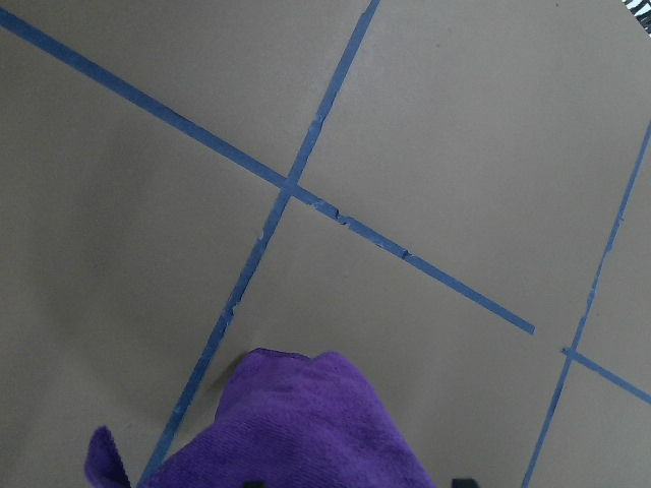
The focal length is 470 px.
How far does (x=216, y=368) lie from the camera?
0.35 meters

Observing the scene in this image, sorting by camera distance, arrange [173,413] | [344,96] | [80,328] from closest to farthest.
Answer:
[80,328] < [173,413] < [344,96]

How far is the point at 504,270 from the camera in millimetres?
488

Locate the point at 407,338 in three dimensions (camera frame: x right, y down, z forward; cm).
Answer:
(7.5, 8.4, 43.6)

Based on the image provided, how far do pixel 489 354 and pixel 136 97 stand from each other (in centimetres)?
40.0

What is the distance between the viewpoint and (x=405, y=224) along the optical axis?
0.43 metres

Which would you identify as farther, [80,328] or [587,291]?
[587,291]

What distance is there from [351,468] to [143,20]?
30.5 cm

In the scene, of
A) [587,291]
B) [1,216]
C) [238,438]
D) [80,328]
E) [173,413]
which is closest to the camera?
[238,438]

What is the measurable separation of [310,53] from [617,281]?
465mm

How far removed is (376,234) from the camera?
0.41 m

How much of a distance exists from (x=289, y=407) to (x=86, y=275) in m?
0.17

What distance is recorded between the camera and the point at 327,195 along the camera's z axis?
15.33 inches

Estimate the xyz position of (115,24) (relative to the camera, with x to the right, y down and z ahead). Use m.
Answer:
(-0.139, -0.147, 0.312)

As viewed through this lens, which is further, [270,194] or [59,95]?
[270,194]

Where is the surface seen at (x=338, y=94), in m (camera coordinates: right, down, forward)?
(0.010, -0.126, 0.389)

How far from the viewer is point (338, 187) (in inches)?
15.51

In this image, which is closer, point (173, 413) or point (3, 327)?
point (3, 327)

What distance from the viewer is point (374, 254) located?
0.41 metres

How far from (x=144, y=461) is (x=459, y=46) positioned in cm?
43.9

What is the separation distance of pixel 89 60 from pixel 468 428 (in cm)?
45.9

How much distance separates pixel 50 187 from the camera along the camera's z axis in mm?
300

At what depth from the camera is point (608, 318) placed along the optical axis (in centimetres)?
57.4
